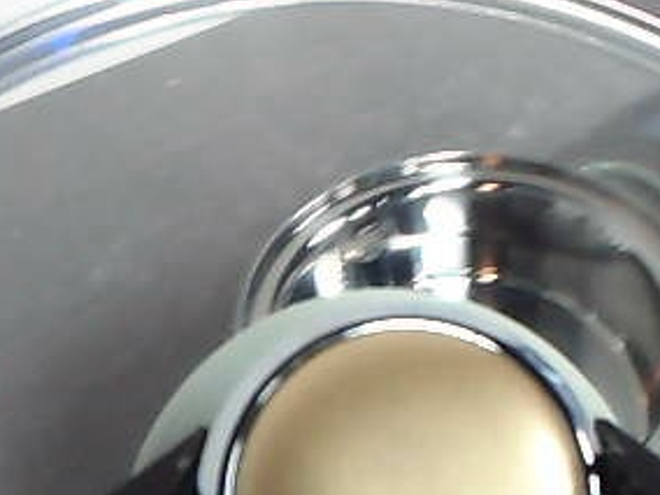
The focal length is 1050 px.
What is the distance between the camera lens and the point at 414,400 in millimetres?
109

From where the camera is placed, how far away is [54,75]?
0.741 ft

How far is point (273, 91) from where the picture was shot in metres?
0.819

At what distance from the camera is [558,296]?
0.537m

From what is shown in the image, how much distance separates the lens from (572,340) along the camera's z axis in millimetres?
533

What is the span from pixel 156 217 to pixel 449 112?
216 millimetres

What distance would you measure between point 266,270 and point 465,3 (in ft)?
1.086

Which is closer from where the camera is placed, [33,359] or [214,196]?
[33,359]

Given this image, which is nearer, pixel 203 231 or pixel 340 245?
pixel 340 245

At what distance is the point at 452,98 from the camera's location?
73.1 cm

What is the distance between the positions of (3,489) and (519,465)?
56.0 centimetres

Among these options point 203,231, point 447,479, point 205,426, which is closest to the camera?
point 447,479

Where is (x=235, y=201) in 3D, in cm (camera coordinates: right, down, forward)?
(-6.6, -3.3, 74.7)

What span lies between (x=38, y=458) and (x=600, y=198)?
0.353m

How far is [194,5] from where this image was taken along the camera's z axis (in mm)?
196

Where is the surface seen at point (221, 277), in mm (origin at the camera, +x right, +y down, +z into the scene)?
(-71, 20, 701)

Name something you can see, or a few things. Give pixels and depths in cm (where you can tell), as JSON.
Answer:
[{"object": "open pot", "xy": [456, 245], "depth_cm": 53.5}, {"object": "glass lid", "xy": [59, 219]}]

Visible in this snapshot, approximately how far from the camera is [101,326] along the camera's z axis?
685 millimetres
